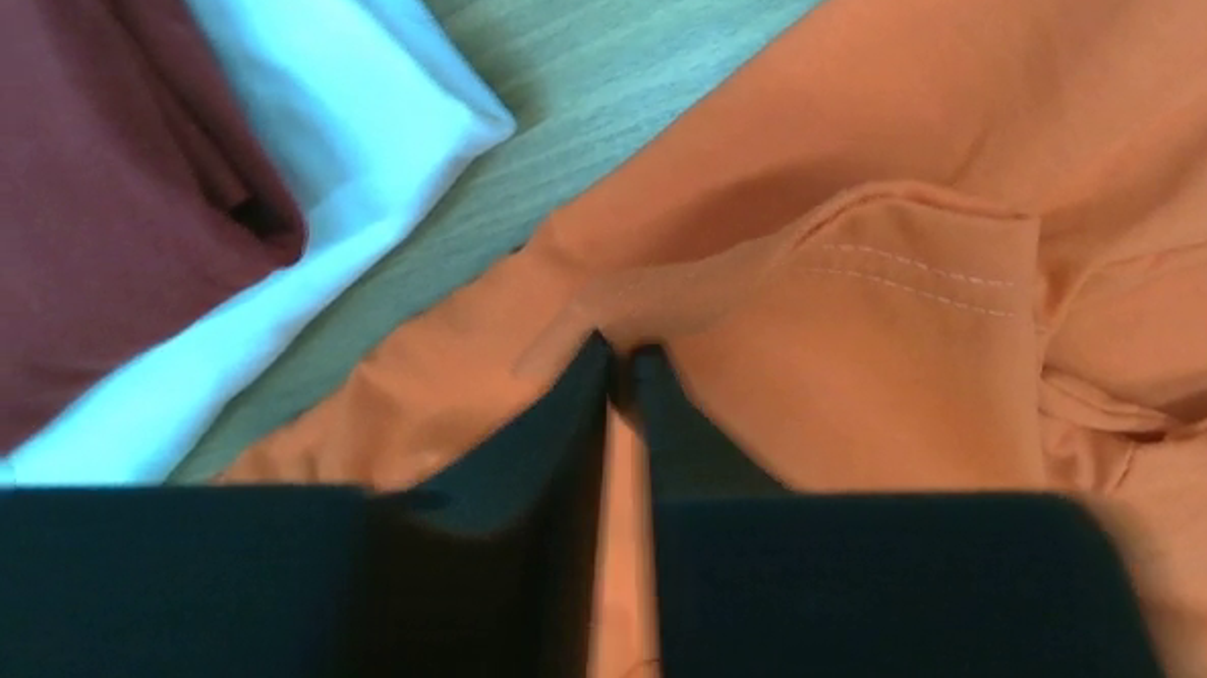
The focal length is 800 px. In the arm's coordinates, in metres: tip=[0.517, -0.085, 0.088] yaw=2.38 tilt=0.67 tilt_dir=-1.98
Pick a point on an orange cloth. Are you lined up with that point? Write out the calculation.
Orange cloth: pixel (973, 239)
Spot straight below the gripper: (683, 275)
Gap right in the image: about 0.066 m
Gap up in the image: about 0.012 m
Image right, in the arm's axes = (cos(yaw), sin(yaw)) = (cos(2.38), sin(2.38)) = (-0.724, 0.690)
Image up, in the arm's axes = (-sin(yaw), cos(yaw)) = (-0.690, -0.724)
Move = gap right * image right + gap up * image up = 0.066 * (-0.724, 0.690) + 0.012 * (-0.690, -0.724) = (-0.056, 0.037) m
Target = tip + move = (0.517, -0.085) + (-0.056, 0.037) = (0.461, -0.048) m
Distance to move = sqrt((-0.056)^2 + 0.037^2) = 0.067 m
Lined up (within 0.02 m)? 0.067 >= 0.02, so no
